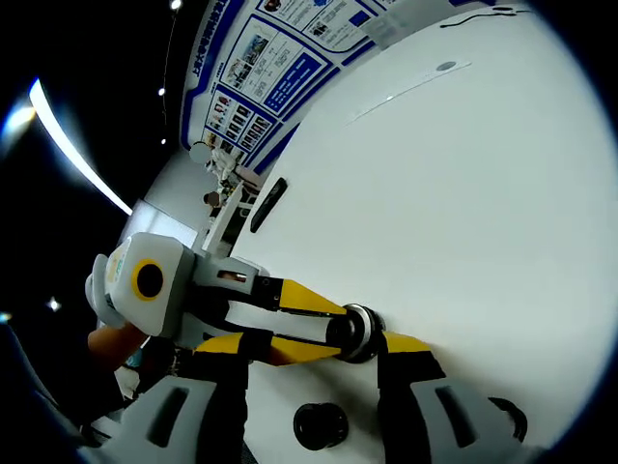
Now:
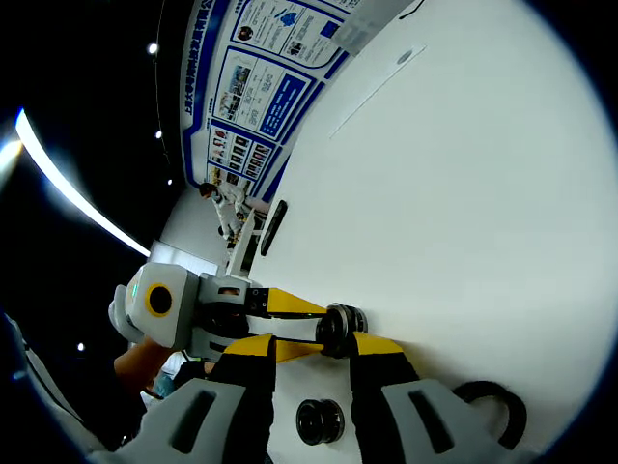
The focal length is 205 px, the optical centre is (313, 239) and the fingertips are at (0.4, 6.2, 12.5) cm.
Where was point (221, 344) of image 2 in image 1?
[212, 335]
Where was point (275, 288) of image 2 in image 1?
[290, 280]
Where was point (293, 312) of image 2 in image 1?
[309, 310]
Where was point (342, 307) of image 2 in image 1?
[363, 310]
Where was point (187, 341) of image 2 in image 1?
[176, 329]
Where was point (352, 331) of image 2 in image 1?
[375, 333]
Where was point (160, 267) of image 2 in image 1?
[152, 239]
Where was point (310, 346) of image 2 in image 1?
[323, 349]
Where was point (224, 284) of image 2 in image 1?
[226, 267]
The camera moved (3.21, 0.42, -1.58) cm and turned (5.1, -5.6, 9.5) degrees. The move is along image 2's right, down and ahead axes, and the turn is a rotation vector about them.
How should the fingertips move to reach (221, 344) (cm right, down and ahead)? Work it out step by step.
Same point in image 1: (212, 335)
Lens distortion: too large to triangulate
Depth by eye ≈ 14.4 cm
Right of the camera ≈ -7.7 cm
Down from the camera ≈ 8.9 cm
From the fingertips = (right, down, depth) - fingertips = (-7.7, 8.9, 14.4) - (0.4, 6.2, 12.5) = (-8.1, 2.7, 1.9) cm
If I closed now, would that point be between the fingertips? no
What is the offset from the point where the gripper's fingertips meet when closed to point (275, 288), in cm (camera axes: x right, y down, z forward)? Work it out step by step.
Same point in image 1: (290, 280)
Lens distortion: small
Corrected for the turn = (290, 280) rotated by (-5.1, 5.6, -9.5) degrees = (318, 301)
Shift in x = 318 - 275 = 43 px
Pixels from centre = 318 - 313 = 5 px
Depth = (focal length · move right - pixels from centre · move ahead) / shift = (205 · 3.21 - 5 · (-1.58)) / 43 = (658.05 - (-7.9)) / 43 = 665.95 / 43 = 15.5 cm
Right of the camera = (x - centre x) · depth / focal length = (275 - 313) · 15.5 / 205 = -2.9 cm
Down from the camera = (y - centre y) · depth / focal length = (288 - 239) · 15.5 / 205 = 3.7 cm
From the fingertips = (right, down, depth) - fingertips = (-2.9, 3.7, 15.5) - (0.4, 6.2, 12.5) = (-3.3, -2.5, 3.0) cm
If I closed now, would that point be between the fingertips? no
